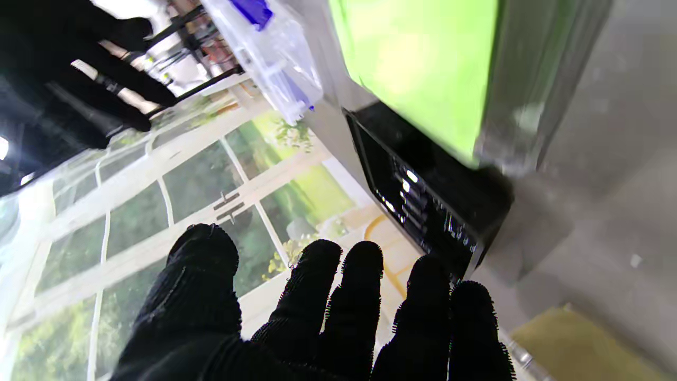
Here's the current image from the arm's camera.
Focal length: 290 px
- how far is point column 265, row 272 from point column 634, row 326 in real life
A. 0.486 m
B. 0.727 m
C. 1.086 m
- A. 0.486 m
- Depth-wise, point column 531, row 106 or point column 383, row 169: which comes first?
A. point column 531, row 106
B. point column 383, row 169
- A. point column 531, row 106
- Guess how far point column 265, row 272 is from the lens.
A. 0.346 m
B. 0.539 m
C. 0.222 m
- B. 0.539 m
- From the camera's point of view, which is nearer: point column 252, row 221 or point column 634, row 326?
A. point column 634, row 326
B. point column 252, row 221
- A. point column 634, row 326
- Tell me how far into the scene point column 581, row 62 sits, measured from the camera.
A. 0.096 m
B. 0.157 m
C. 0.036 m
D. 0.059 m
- A. 0.096 m
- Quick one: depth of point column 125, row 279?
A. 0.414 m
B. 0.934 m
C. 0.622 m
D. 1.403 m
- C. 0.622 m
